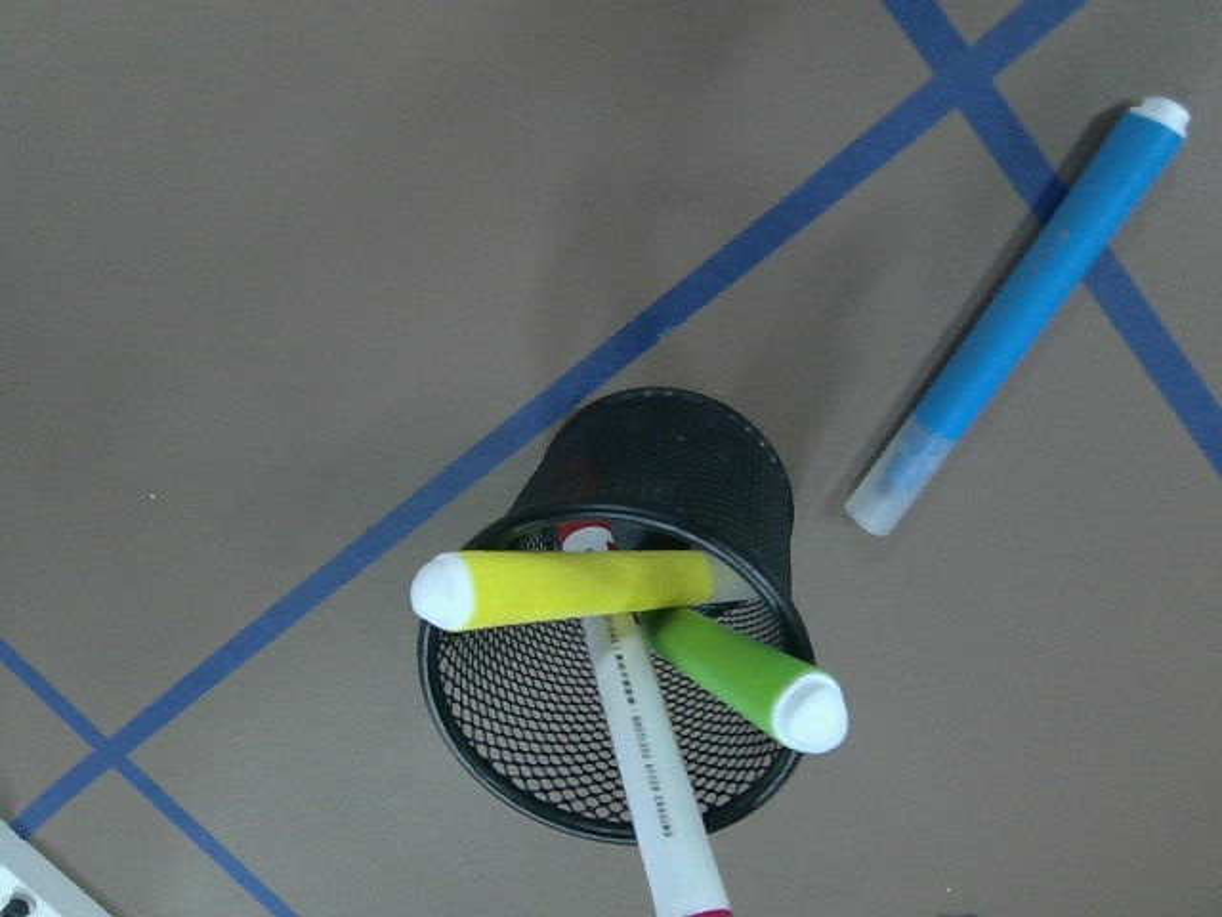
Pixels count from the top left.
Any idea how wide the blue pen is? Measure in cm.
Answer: 1.5 centimeters
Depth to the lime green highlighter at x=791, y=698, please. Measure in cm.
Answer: 16.5 centimeters
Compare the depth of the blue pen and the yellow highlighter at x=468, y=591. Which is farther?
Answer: the blue pen
